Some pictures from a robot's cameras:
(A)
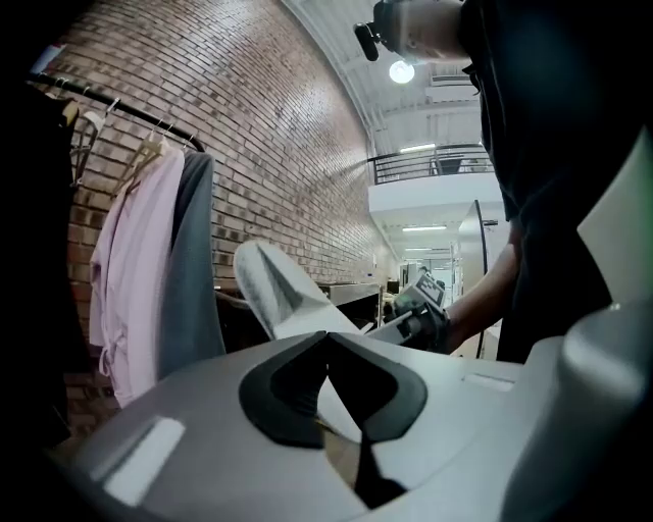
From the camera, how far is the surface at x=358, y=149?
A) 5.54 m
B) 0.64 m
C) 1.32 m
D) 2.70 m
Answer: D) 2.70 m
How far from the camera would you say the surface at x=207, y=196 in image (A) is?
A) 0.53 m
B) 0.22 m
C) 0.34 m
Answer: B) 0.22 m
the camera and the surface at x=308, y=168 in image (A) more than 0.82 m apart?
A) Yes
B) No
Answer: A) Yes
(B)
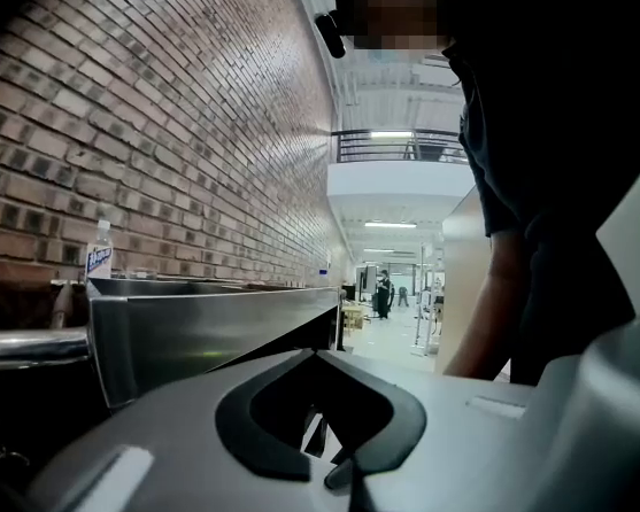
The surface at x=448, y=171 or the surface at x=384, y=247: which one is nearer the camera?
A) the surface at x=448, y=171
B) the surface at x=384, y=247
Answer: A) the surface at x=448, y=171
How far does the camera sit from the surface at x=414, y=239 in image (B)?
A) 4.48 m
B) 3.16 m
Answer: A) 4.48 m
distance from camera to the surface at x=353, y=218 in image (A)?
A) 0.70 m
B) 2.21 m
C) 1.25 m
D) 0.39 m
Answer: B) 2.21 m
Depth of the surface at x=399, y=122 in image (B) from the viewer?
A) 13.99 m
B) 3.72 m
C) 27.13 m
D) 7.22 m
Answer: B) 3.72 m
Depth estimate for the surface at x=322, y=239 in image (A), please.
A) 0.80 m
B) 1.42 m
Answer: B) 1.42 m
